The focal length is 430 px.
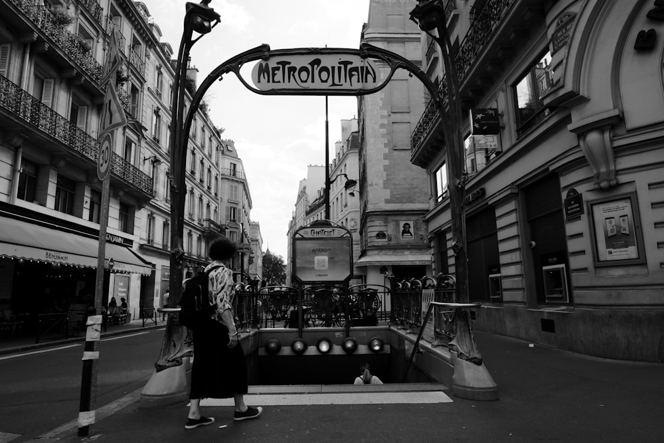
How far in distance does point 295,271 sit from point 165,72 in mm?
25994

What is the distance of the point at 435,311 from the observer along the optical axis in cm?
707

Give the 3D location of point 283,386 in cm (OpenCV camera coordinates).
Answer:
(-65, 222, 577)

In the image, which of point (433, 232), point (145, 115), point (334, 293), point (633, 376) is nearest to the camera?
point (633, 376)

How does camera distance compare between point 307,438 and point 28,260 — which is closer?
point 307,438

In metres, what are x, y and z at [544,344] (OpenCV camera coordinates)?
(4.72, 2.73, 9.54)

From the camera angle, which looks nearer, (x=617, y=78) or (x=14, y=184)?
(x=617, y=78)

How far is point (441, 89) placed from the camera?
16.2 metres

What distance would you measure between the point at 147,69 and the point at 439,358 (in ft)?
92.0

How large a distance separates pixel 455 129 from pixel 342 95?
1.66m

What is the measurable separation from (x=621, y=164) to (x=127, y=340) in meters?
14.5

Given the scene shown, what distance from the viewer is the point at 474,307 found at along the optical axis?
17.5ft

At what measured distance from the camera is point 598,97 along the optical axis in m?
8.16

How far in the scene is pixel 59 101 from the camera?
18219mm

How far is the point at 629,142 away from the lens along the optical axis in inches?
305

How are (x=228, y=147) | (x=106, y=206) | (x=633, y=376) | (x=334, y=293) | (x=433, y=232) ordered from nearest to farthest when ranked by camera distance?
(x=106, y=206) → (x=633, y=376) → (x=334, y=293) → (x=433, y=232) → (x=228, y=147)

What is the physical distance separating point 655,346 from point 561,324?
1.91 m

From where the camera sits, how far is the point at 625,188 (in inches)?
309

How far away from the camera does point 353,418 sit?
14.0 feet

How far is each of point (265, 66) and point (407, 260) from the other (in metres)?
23.8

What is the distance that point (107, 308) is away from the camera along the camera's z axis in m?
20.1

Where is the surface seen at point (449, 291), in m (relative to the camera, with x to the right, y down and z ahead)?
(1.76, 1.06, 6.43)

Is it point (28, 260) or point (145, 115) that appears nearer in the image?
point (28, 260)
